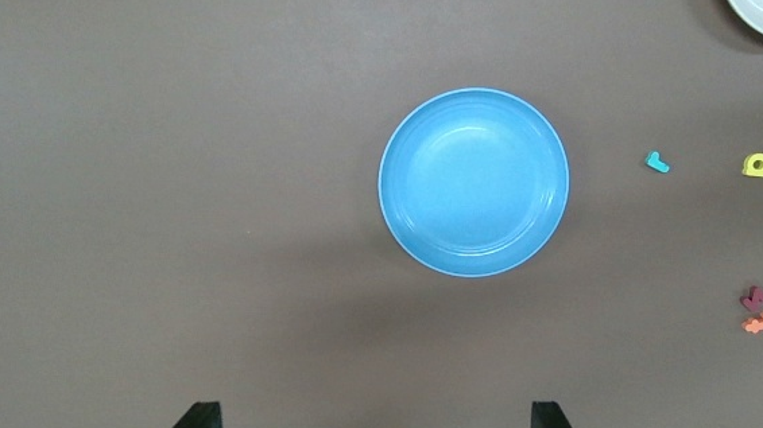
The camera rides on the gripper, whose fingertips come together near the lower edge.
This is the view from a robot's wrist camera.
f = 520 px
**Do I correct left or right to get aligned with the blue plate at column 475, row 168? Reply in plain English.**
The lateral correction needed for the blue plate at column 475, row 168 is to the right.

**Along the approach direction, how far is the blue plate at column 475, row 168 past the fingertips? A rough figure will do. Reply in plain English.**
Depth-wise, along the approach, the blue plate at column 475, row 168 lies in front of the fingers by 399 mm.

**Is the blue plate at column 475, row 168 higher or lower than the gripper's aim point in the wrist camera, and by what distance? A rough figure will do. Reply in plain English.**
From the hand camera's perspective, the blue plate at column 475, row 168 is offset from the gripper centerline by 77 mm up.

